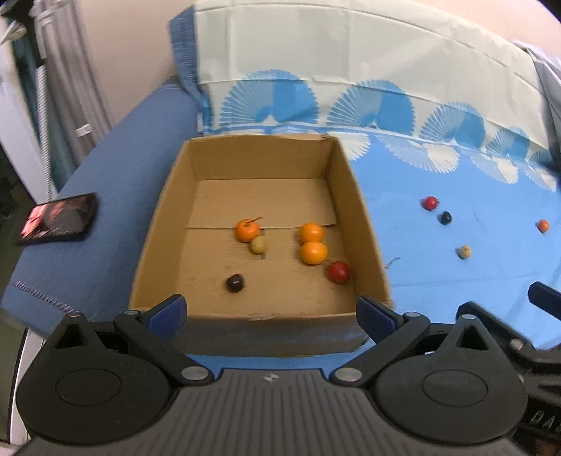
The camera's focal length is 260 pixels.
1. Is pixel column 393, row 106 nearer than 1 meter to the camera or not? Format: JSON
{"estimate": true}
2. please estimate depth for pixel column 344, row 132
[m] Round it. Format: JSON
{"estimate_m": 0.68}
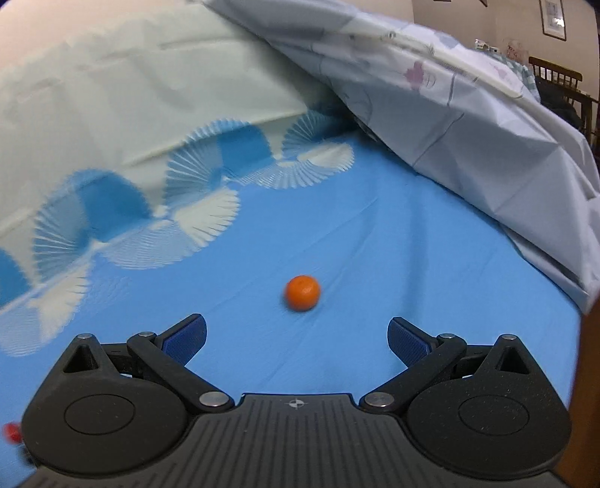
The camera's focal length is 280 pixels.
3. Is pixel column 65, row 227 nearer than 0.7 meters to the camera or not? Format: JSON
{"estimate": true}
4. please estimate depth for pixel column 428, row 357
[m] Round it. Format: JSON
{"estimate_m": 0.08}
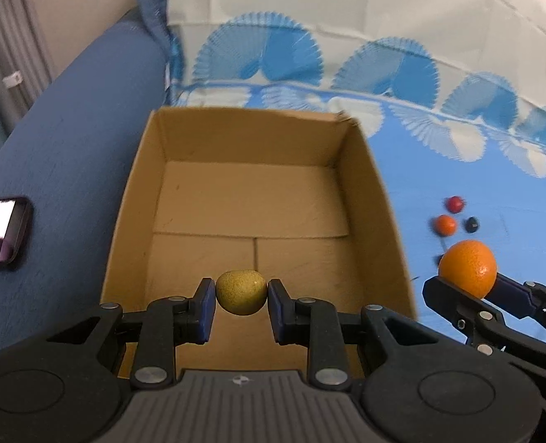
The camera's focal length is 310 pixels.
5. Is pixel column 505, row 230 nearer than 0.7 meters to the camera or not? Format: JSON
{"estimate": true}
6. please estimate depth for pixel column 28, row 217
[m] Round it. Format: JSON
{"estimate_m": 0.22}
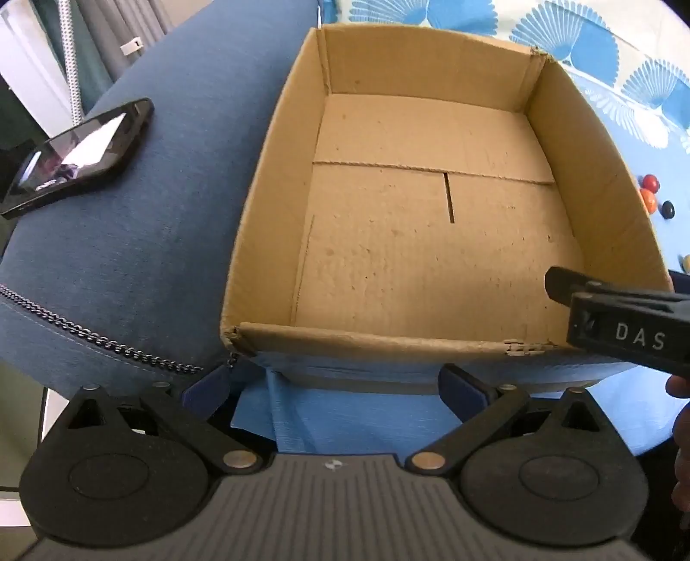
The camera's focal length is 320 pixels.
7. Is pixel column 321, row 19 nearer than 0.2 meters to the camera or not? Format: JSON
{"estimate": false}
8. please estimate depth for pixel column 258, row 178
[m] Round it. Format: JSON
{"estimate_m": 0.18}
